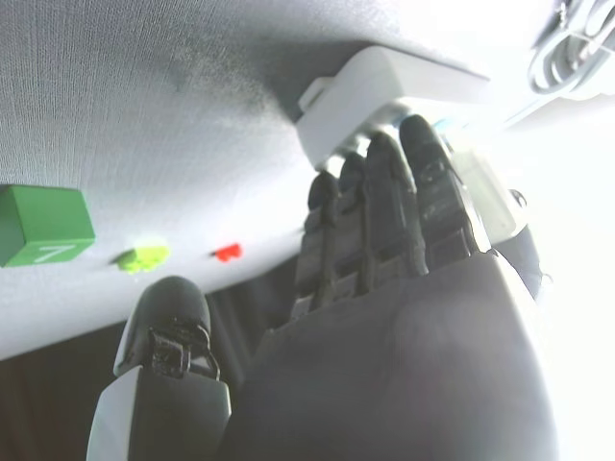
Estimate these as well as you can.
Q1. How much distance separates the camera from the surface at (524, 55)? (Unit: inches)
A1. About 9.7 in from the camera.

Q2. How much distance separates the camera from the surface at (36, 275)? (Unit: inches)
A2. About 9.2 in from the camera.

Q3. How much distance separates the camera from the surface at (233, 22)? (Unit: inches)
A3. About 4.3 in from the camera.

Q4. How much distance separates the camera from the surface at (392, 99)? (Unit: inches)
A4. About 5.8 in from the camera.

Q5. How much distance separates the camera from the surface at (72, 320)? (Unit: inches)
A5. About 17.3 in from the camera.

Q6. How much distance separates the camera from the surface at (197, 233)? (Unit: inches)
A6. About 12.4 in from the camera.

